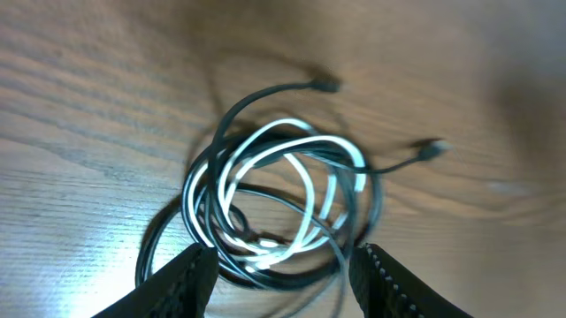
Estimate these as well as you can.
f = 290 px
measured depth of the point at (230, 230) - 21.3cm
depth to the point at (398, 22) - 25.1cm
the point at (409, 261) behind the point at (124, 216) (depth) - 11.6cm
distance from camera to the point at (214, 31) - 19.4cm
